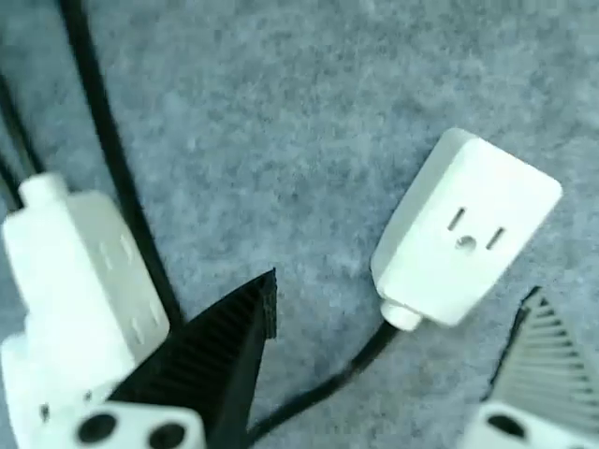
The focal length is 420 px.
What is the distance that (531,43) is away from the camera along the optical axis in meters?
0.111

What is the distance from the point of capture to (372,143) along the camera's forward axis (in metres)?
0.121

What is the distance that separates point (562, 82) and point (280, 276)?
0.098 m

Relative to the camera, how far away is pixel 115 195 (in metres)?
0.128

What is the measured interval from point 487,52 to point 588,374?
8.1 centimetres

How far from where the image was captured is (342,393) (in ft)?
0.507

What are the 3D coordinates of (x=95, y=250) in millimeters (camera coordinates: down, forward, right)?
(7, 110, -53)

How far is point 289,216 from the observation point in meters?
0.129

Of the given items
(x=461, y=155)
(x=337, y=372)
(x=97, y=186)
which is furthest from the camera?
(x=337, y=372)

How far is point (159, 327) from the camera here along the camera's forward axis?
126 mm

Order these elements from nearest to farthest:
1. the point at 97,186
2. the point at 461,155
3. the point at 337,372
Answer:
1. the point at 461,155
2. the point at 97,186
3. the point at 337,372

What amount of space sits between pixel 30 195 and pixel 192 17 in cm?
6.2

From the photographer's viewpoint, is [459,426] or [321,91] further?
[459,426]

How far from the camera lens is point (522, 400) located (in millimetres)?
79

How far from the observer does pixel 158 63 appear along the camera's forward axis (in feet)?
0.376

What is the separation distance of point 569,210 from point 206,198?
4.29 inches

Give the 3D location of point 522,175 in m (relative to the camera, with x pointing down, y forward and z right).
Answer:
(-0.012, 0.104, 0.054)

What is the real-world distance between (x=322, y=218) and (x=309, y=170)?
0.016 meters

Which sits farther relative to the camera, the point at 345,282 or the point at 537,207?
the point at 345,282

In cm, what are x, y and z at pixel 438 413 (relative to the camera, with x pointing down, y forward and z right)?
(7.0, 15.7, 5.1)

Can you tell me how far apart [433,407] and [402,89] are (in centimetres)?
11.4

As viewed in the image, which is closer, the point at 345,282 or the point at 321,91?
the point at 321,91

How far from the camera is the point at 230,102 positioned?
0.386 ft
